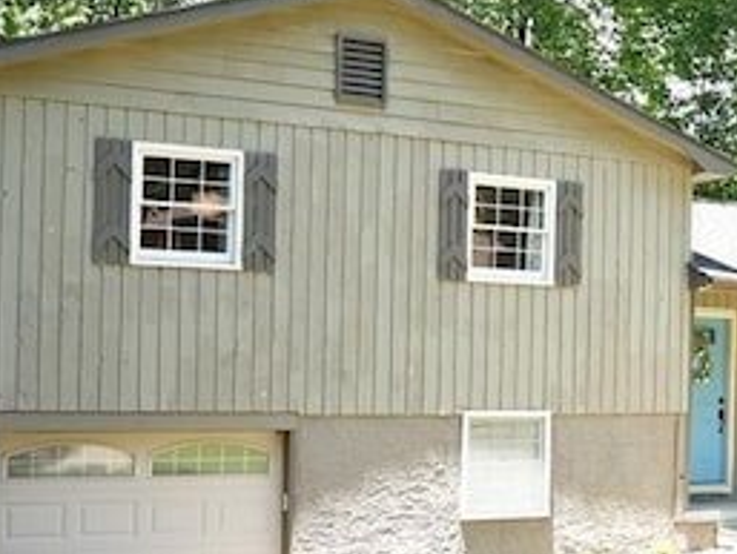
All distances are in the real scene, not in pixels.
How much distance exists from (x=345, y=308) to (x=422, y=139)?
5.83 feet

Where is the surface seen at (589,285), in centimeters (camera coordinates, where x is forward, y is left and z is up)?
(1260, -223, -9)

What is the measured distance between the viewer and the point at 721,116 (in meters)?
26.4

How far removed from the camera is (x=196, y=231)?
36.4 feet

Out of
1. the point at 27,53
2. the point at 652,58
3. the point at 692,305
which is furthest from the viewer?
the point at 652,58

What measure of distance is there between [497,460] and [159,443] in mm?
3290

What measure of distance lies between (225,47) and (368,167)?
1644 mm

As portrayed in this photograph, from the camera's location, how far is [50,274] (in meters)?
10.5

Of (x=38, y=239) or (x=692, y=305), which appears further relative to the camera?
(x=692, y=305)

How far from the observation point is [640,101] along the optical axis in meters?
27.0

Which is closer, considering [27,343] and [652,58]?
[27,343]

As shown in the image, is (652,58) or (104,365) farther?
(652,58)

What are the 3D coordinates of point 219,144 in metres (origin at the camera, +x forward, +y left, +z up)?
(11.12, 1.27, 1.13)

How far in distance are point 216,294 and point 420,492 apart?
2681 mm

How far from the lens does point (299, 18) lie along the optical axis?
453 inches

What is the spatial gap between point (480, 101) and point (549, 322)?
2.25m

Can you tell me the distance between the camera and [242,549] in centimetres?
1121

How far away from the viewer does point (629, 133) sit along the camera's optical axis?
12.9m

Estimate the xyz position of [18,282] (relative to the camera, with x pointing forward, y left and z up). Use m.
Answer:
(10.34, 2.77, -0.06)

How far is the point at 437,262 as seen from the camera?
1190 cm

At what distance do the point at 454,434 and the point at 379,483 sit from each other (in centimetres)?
88

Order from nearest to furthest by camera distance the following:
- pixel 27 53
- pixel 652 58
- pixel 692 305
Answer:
pixel 27 53
pixel 692 305
pixel 652 58

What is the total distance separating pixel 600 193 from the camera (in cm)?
1275
